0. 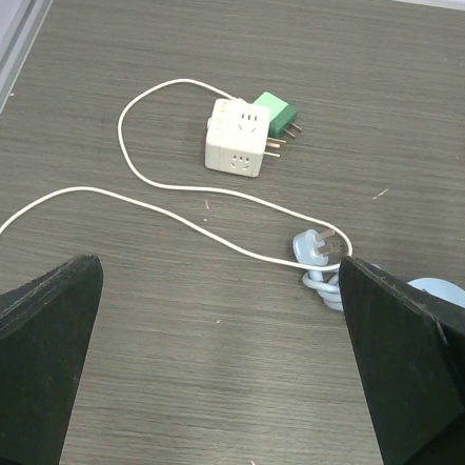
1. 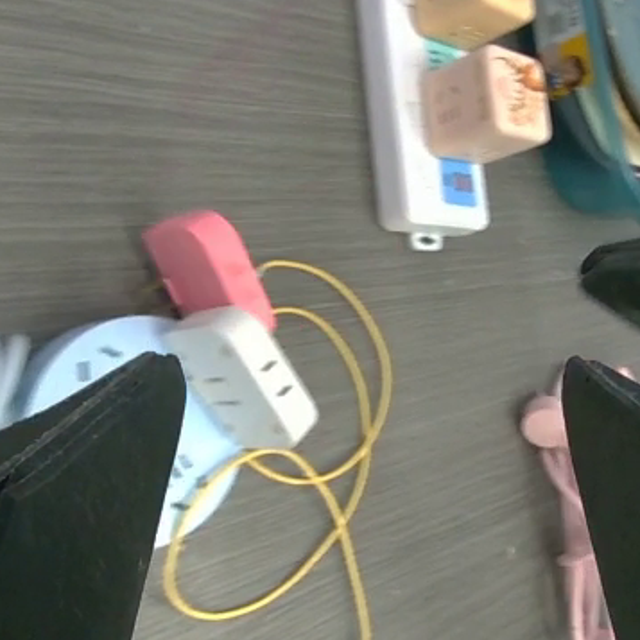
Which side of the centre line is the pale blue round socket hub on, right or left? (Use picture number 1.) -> left
